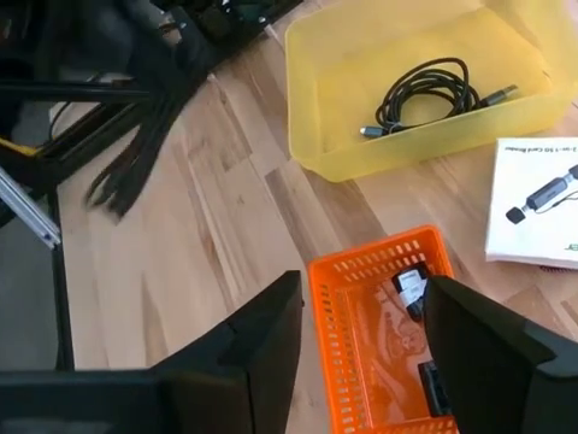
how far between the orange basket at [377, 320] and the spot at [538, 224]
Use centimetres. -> 15.1
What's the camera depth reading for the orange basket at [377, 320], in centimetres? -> 33.5
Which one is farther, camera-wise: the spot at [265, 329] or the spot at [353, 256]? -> spot at [353, 256]
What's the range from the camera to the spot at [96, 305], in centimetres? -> 51.3
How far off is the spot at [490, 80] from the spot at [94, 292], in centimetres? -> 52.3
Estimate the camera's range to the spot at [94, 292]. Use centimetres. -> 52.4
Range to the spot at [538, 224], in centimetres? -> 27.8
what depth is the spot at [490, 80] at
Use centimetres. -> 36.5
